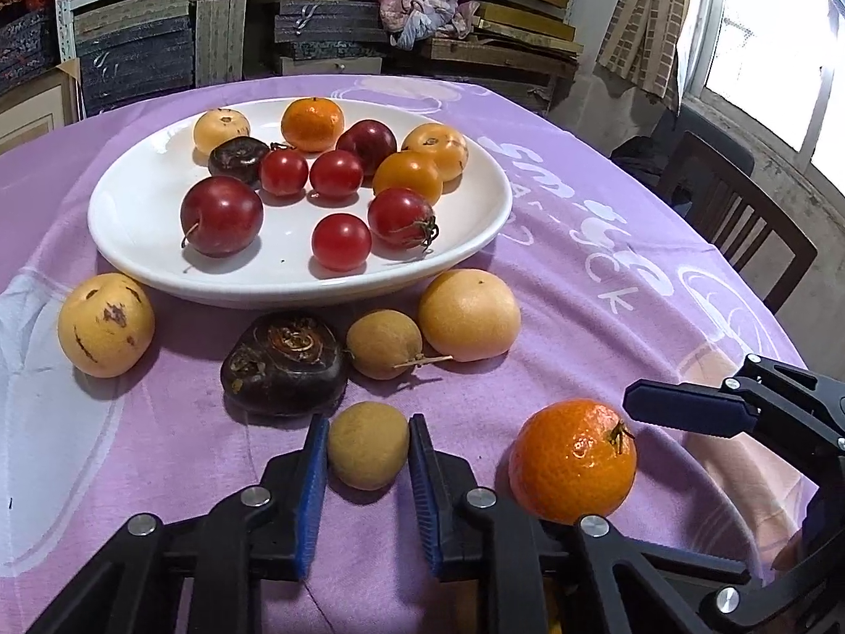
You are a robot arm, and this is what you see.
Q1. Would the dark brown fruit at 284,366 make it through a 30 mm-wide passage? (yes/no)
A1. no

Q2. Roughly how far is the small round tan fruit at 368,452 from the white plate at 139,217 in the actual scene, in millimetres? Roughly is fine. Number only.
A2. 191

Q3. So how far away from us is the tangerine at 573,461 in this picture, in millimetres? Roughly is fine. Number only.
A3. 96

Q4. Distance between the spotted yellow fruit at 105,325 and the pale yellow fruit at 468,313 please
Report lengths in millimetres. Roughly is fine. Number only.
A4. 139

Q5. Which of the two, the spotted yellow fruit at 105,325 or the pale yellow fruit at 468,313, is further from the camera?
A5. pale yellow fruit

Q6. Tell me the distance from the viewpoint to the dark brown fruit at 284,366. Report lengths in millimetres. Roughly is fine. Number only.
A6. 126

